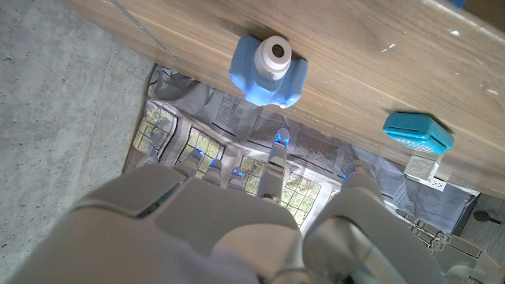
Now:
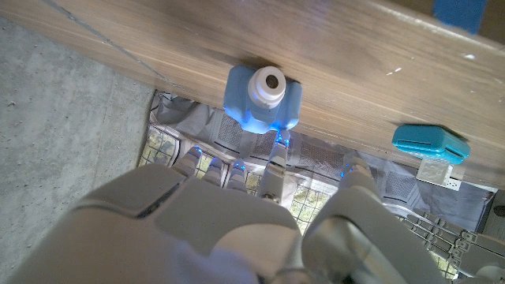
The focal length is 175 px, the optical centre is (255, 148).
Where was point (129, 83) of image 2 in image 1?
[128, 53]
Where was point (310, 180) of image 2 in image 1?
[303, 169]
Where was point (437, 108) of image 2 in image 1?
[426, 93]
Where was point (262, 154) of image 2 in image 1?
[258, 139]
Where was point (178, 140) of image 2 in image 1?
[176, 118]
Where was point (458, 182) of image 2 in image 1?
[444, 183]
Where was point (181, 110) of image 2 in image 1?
[181, 88]
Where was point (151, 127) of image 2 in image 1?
[149, 101]
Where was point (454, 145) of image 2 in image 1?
[439, 134]
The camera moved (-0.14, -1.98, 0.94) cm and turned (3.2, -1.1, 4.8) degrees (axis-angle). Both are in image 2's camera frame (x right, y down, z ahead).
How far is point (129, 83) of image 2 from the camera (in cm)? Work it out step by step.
Same point in image 1: (128, 53)
Lens distortion: small, but non-square pixels can throw off triangulation
Estimated depth ≈ 63.6 cm
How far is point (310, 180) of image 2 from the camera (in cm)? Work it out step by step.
Same point in image 1: (303, 169)
Lens distortion: small
Corrected for the turn = (303, 169) rotated by (-3.2, 1.1, -4.8) degrees = (309, 175)
Parallax in y = 175 − 180 = -5 px, too small to triangulate
Estimated depth ≈ 77.0 cm
